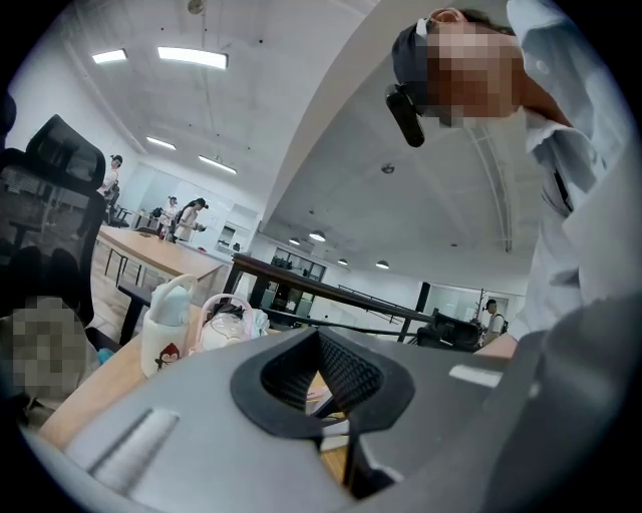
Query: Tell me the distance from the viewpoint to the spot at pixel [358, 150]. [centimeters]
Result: about 245.1 cm
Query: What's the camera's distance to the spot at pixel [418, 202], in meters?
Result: about 2.994 m
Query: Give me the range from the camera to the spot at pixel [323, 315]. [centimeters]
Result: about 762.1 cm
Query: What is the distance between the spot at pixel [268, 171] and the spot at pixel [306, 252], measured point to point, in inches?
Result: about 161.5 in
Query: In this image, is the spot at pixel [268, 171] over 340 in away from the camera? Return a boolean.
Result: false
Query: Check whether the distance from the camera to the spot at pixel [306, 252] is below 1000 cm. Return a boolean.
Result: true
